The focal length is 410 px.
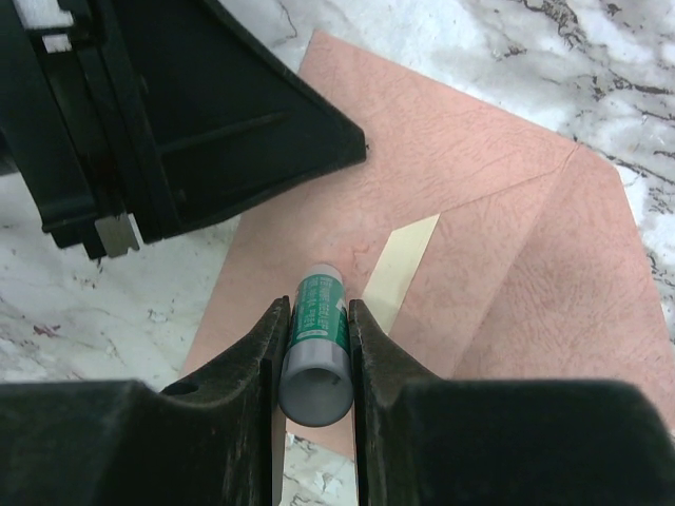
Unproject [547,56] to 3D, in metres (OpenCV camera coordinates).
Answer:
(0.078, -0.075, 0.153)

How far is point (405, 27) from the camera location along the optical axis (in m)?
0.156

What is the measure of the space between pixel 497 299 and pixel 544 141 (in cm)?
6.5

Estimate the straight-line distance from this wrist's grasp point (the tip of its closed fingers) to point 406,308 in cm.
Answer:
4.2

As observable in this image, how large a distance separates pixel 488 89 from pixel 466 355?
0.108 meters

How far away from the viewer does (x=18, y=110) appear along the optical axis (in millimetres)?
76

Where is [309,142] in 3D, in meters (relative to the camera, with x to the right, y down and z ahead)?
(-0.011, -0.038, 0.141)

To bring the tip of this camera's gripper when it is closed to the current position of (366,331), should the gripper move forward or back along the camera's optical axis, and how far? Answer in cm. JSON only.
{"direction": "back", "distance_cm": 4.0}

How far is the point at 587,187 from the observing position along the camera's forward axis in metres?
0.160

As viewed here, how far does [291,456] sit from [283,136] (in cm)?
14.8

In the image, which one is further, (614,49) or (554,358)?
(554,358)

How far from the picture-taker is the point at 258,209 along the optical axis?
0.174 m

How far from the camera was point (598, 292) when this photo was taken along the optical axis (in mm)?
167

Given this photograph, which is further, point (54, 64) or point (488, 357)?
point (488, 357)

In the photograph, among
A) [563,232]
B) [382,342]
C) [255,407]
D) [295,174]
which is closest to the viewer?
[255,407]

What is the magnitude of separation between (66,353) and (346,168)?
16.3cm

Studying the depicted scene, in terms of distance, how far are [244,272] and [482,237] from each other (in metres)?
0.101

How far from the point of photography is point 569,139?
15.7 centimetres

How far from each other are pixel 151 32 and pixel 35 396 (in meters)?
0.100

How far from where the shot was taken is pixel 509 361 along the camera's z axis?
0.574 feet

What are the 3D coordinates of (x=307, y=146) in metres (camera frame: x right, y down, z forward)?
(-0.011, -0.037, 0.140)

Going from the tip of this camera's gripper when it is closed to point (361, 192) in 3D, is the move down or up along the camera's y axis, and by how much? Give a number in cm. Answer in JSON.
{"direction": "up", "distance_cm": 4.5}

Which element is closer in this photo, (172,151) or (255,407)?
(255,407)

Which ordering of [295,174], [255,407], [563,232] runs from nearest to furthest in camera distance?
[255,407], [295,174], [563,232]

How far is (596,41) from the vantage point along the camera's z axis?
151 millimetres

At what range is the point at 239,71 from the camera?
0.120 meters

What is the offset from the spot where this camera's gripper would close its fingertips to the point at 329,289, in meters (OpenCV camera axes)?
(0.002, -0.008, -0.004)
